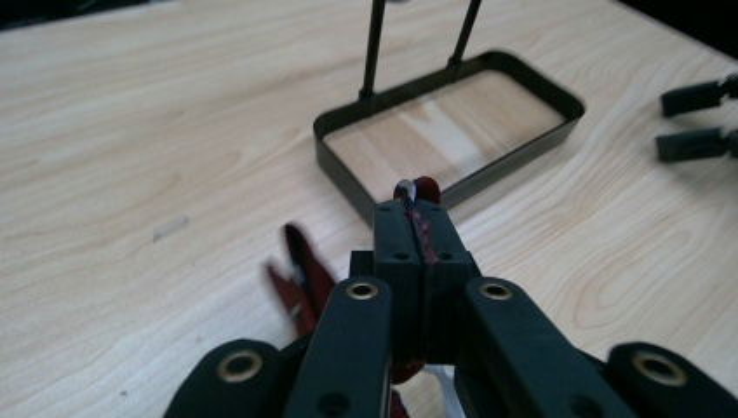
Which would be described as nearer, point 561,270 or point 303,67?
point 561,270

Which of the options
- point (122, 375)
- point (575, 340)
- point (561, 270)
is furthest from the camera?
point (561, 270)

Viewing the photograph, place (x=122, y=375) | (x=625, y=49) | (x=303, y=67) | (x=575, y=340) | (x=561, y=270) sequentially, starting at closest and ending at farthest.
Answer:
(x=122, y=375) → (x=575, y=340) → (x=561, y=270) → (x=303, y=67) → (x=625, y=49)

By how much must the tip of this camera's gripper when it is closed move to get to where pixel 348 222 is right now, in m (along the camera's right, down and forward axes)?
(-0.023, 0.001, 0.133)

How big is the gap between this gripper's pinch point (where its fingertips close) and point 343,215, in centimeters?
13.8

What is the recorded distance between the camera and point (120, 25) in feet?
1.16

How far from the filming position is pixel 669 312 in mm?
226

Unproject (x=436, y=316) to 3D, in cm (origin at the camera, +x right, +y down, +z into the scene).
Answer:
(1.4, 2.3, 8.0)

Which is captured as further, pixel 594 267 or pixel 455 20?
pixel 455 20

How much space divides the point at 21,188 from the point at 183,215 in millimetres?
105

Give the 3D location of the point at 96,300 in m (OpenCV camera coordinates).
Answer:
(-0.147, 0.049, 0.203)

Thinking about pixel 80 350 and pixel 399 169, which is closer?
pixel 80 350

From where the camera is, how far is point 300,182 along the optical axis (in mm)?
262

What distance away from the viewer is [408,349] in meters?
0.08

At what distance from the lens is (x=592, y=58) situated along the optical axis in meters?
0.39

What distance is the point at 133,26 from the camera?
1.157 ft

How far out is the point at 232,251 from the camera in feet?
0.74

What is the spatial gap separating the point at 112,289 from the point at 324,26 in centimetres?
30.5

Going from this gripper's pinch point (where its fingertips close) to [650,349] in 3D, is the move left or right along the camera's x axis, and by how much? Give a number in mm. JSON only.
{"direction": "right", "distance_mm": 33}

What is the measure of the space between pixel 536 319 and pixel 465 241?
0.609 feet

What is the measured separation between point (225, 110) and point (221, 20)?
0.14m

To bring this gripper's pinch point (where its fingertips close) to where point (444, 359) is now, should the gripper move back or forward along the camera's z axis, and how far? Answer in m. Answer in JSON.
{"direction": "back", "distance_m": 0.032}

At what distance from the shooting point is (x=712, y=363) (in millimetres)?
210

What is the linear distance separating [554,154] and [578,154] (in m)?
0.02

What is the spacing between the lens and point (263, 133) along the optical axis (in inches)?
11.28

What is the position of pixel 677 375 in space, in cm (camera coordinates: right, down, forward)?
(4.3, 2.3, 5.2)

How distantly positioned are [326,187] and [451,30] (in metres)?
0.25
